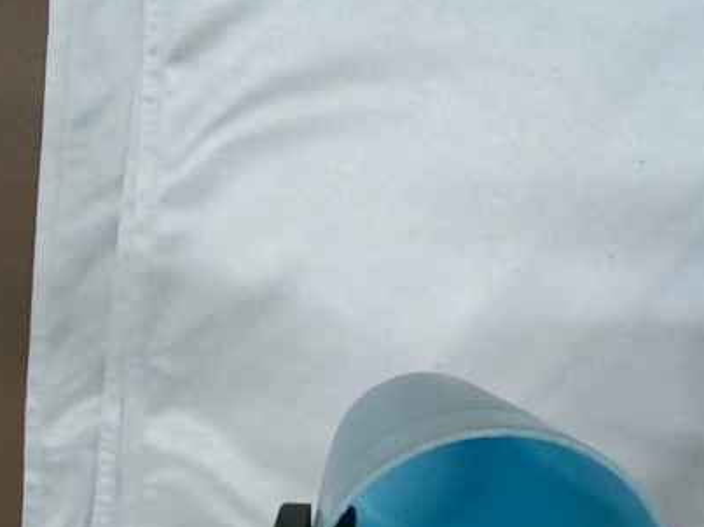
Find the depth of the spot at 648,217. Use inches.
12.9 in
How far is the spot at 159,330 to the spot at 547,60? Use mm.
231 mm
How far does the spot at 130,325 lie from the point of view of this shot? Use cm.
34.8 cm
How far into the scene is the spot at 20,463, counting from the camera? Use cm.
36.7 cm
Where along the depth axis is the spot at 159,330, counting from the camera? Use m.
0.348 m
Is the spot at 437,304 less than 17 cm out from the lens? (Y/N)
N
